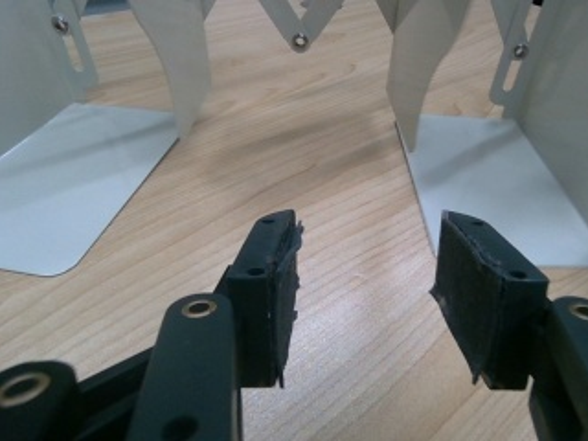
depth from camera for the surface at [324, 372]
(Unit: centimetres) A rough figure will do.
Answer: 14 centimetres
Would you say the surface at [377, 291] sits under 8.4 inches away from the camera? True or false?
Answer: true
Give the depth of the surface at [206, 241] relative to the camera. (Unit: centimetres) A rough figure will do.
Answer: 19 centimetres
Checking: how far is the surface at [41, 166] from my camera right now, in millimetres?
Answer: 229 millimetres
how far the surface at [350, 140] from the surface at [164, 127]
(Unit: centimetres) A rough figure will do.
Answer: 12 centimetres
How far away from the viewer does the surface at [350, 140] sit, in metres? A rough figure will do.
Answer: 0.25 metres
